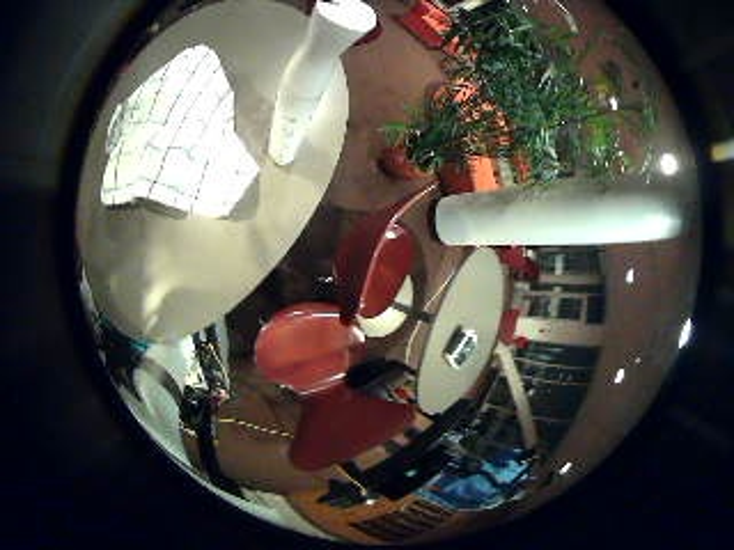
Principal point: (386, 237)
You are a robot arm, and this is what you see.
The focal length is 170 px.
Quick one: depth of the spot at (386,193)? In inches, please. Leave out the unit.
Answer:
58.8
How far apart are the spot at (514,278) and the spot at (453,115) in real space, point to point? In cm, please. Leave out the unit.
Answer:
510.1
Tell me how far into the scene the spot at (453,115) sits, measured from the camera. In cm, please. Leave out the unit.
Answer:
84.3
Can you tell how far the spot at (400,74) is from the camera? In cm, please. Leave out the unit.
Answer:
182.3
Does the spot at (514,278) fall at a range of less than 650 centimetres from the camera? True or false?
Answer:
True.
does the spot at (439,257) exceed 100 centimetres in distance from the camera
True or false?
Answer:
True.
